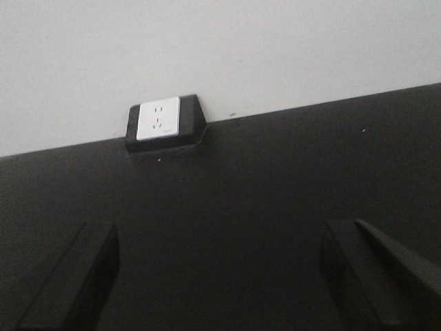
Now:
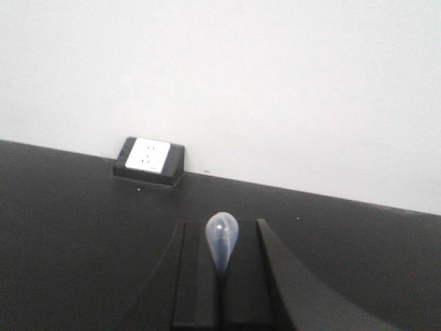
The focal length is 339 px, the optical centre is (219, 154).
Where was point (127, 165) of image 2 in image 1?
[138, 138]
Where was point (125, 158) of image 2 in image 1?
[135, 130]
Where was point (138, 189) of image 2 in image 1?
[159, 159]
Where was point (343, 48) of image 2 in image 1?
out of view
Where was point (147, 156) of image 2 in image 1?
[157, 119]
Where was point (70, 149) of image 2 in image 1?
[79, 141]
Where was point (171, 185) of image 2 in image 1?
[195, 143]
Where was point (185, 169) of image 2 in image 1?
[208, 120]
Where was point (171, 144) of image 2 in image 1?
[180, 97]
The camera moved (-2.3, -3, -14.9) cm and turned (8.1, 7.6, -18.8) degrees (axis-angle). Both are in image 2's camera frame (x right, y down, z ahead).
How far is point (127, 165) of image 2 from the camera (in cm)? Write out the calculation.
In image 1: (138, 138)
Lens distortion: small
With the camera's turn undone = (138, 138) rotated by (-8.1, -7.6, 18.8) degrees = (92, 152)
Shift in x = 92 - 127 = -35 px
Pixels from centre = 92 - 219 = -127 px
Depth = (focal length × move right - pixels from centre × move ahead) / shift = (339 × (-2.3) - (-127) × (-14.9)) / (-35) = (-779.7 - 1892.3) / (-35) = -2672 / (-35) = 76.3 cm
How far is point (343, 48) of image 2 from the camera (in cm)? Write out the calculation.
In image 1: out of view, so can't triangulate
Estimated depth ≈ 68.3 cm
